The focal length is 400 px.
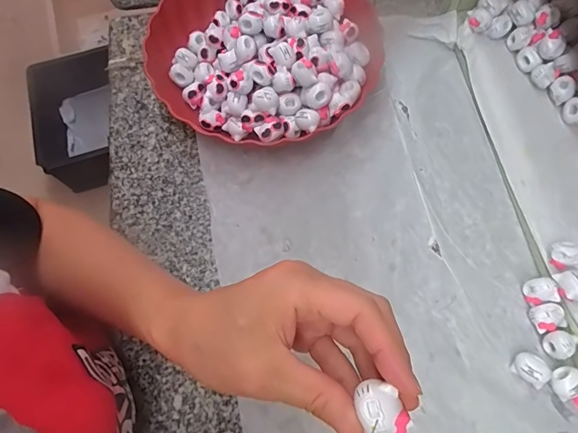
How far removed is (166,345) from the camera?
215 millimetres

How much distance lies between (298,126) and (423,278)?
0.610ft

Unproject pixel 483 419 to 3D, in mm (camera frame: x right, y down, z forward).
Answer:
(158, 165, 337)

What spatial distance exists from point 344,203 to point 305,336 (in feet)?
0.665

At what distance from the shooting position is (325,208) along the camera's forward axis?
400mm

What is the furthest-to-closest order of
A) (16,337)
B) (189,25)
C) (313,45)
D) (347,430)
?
(189,25) > (313,45) > (16,337) > (347,430)

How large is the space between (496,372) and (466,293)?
68 mm

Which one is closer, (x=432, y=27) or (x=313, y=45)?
(x=313, y=45)

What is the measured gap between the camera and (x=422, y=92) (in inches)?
17.45

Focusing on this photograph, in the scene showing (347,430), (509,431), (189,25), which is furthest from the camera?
(189,25)

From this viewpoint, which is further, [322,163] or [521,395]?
[322,163]

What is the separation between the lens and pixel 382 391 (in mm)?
186

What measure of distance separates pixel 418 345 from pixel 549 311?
114mm

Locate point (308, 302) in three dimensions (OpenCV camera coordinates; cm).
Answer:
(0.9, 4.0, 19.0)

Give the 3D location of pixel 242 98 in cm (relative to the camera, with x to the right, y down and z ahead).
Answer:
(-4.7, -12.0, 40.2)

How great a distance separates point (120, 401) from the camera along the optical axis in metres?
0.268

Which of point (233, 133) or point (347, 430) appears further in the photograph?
point (233, 133)

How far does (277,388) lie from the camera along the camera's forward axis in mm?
188

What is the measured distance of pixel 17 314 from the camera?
0.221 meters

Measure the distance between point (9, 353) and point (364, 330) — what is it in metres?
0.170

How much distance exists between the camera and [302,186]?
409 millimetres

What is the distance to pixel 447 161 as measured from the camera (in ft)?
1.373

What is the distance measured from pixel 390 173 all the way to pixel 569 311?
7.68 inches
